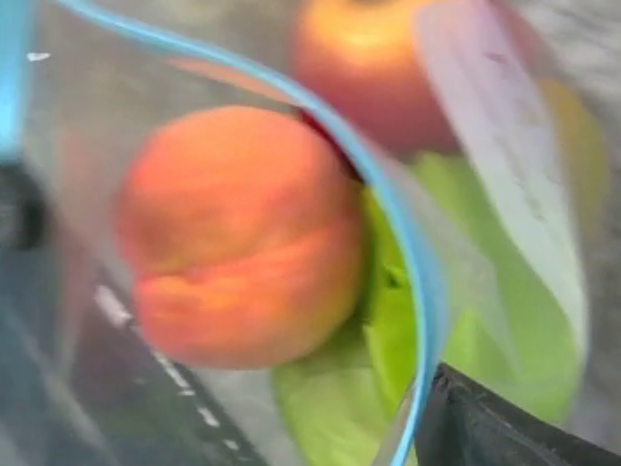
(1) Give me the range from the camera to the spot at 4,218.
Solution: Approximately 0.166 metres
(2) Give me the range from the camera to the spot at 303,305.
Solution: Approximately 0.207 metres
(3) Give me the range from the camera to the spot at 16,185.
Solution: Approximately 0.168 metres
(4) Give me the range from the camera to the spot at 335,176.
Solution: Approximately 0.208 metres
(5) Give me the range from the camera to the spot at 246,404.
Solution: Approximately 0.383 metres
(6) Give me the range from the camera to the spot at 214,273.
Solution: Approximately 0.204 metres
